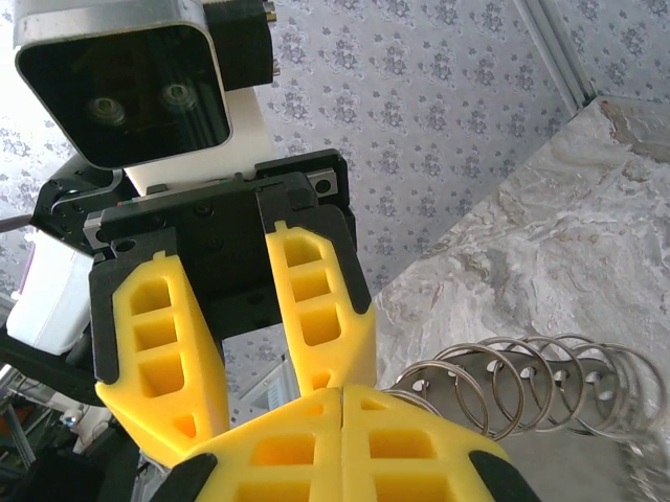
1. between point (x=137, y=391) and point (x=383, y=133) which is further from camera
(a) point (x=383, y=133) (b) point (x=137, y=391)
a
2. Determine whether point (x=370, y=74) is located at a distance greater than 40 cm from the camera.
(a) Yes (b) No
a
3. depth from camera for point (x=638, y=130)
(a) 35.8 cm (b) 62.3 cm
b
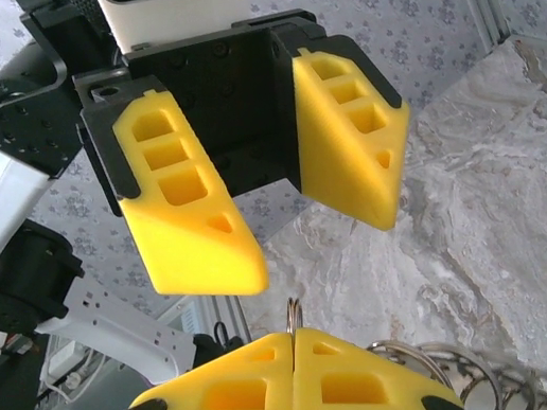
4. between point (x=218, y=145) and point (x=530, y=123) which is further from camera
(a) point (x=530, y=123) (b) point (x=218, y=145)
a
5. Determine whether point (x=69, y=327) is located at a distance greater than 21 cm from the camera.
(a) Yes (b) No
a
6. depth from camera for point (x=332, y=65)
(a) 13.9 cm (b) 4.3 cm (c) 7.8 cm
a
